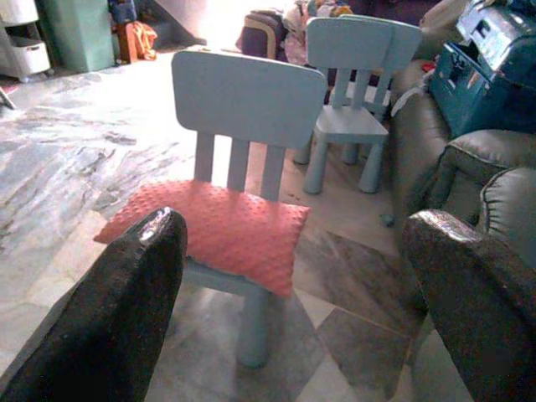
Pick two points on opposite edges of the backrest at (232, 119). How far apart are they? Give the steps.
Actual size ≈ 33.5 cm
Endpoints: (176, 105), (308, 139)
Apparent size = sqrt((308 - 176)^2 + (139 - 105)^2) = 136 px
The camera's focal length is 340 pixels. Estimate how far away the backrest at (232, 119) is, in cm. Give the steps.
Distance from the camera = focal length * actual size / apparent size = 340 * 33.5 / 136 = 83.8 cm
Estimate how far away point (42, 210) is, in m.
1.263
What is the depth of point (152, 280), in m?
0.077
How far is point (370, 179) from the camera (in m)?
1.496
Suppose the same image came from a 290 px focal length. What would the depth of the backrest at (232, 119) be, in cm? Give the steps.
Distance from the camera = focal length * actual size / apparent size = 290 * 33.5 / 136 = 71.4 cm
